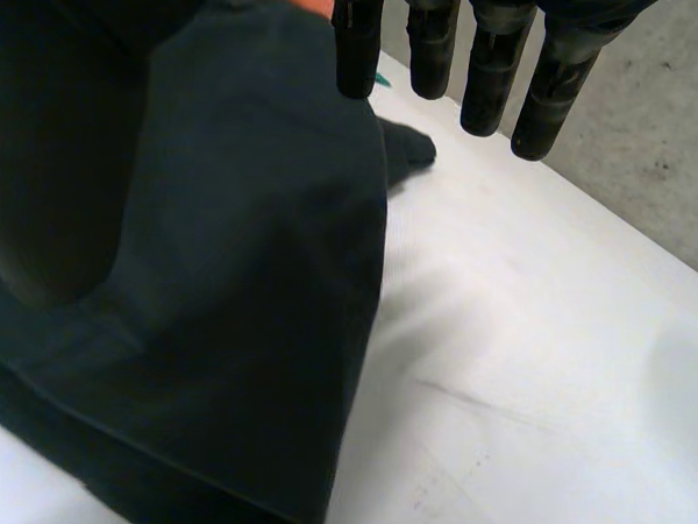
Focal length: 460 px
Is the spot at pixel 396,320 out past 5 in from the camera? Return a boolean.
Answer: True
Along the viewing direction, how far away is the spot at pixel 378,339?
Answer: 0.224 m
